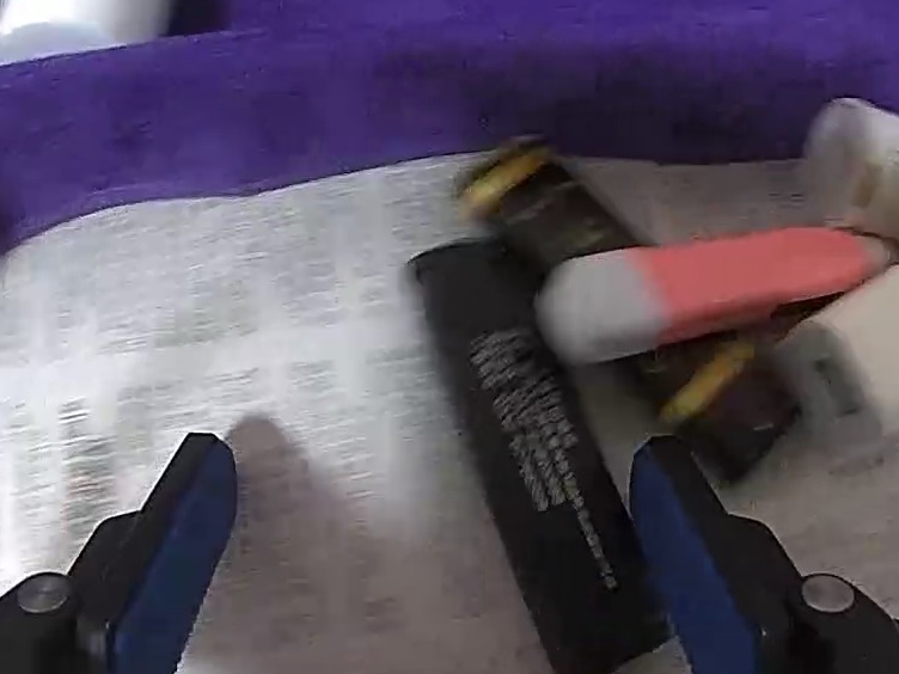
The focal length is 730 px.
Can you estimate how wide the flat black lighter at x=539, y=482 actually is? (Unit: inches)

0.8 inches

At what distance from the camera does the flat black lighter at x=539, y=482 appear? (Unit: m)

0.108 metres

